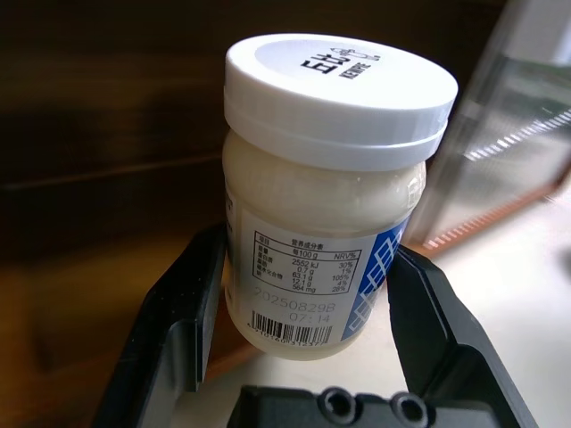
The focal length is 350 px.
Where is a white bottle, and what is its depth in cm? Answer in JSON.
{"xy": [337, 119], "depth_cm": 6.2}
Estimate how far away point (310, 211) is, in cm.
7.3
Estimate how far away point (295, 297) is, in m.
0.090
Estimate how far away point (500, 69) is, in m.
0.155
